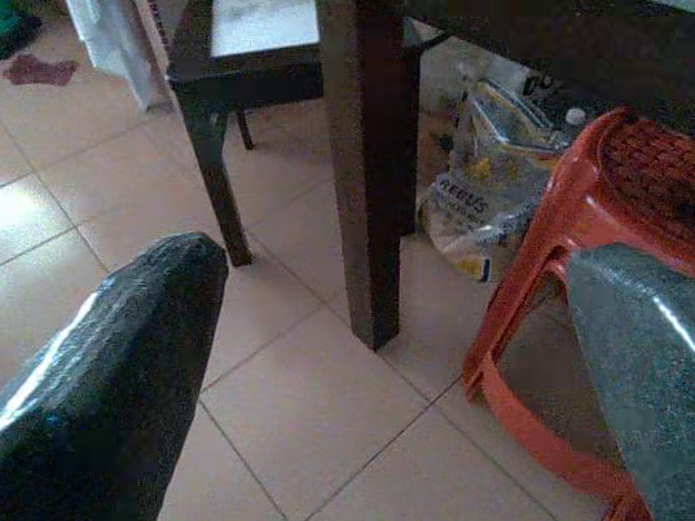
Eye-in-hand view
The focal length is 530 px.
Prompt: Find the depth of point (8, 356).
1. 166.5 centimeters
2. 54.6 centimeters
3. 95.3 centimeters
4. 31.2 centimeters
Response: 3. 95.3 centimeters

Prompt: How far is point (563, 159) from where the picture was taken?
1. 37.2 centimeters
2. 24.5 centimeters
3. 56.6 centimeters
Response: 3. 56.6 centimeters

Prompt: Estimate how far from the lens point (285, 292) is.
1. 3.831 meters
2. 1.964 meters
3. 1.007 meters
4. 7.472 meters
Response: 3. 1.007 meters

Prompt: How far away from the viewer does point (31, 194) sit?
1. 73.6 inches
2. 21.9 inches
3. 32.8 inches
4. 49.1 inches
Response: 4. 49.1 inches

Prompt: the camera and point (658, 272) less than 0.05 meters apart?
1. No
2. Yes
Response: 1. No

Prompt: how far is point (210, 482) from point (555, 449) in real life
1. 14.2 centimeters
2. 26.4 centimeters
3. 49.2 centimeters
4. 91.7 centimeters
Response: 3. 49.2 centimeters

